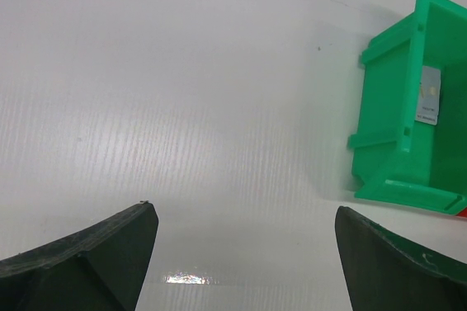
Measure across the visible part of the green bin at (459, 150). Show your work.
Physical size ≈ 18.6 cm
Edges: (420, 207), (451, 2)
Size in pixels = √((451 - 420)² + (207 - 2)²) = 207 px
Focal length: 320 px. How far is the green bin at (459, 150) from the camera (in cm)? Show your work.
Distance from the camera = focal length × physical size / size in pixels = 320 × 18.6 / 207 = 28.8 cm
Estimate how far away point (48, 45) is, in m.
0.250
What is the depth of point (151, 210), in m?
0.143
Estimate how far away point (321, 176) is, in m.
0.317
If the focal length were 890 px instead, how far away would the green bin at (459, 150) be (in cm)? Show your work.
Distance from the camera = focal length × physical size / size in pixels = 890 × 18.6 / 207 = 80.0 cm
